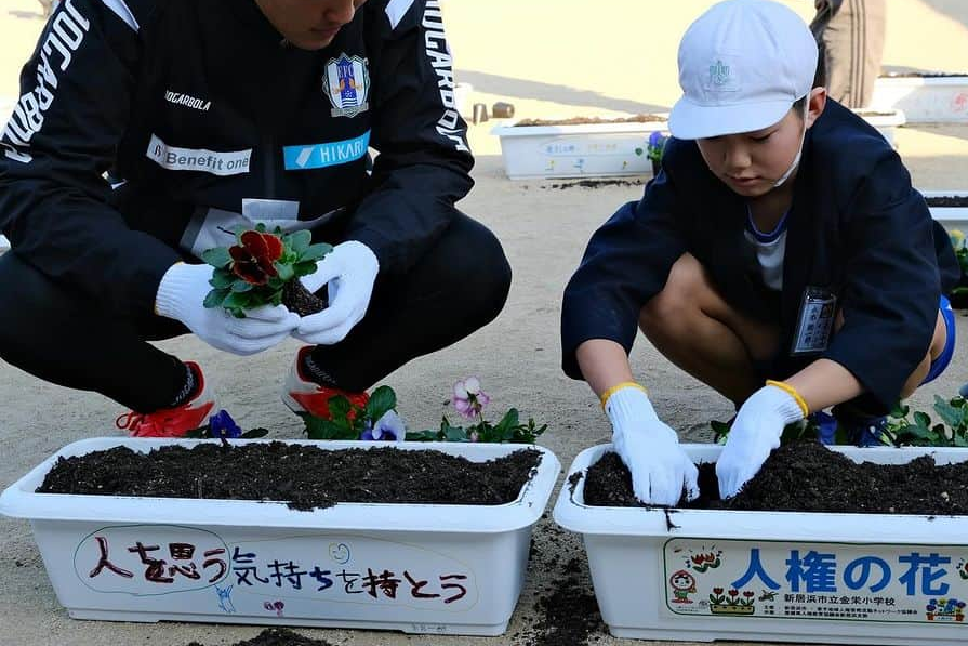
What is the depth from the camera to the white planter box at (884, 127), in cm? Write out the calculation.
Edges: (858, 111), (897, 147)
Real span parallel to the image plane ≈ 23.9 cm
Span in pixels = √((897 − 858)² + (147 − 111)²) = 53 px
Focal length ≈ 1290 px
Distance = focal length × real span / span in pixels = 1290 × 23.9 / 53 = 581.7 cm
